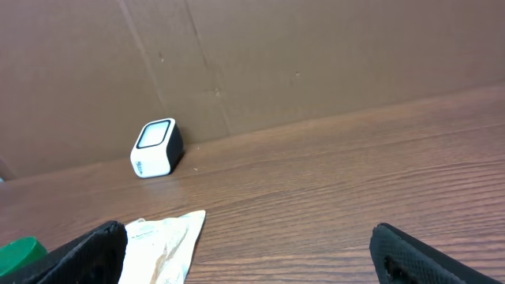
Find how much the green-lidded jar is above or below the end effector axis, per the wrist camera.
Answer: Estimate: 169 mm down.
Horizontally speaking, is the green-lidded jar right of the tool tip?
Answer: No
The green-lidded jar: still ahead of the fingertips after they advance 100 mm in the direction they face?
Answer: Yes
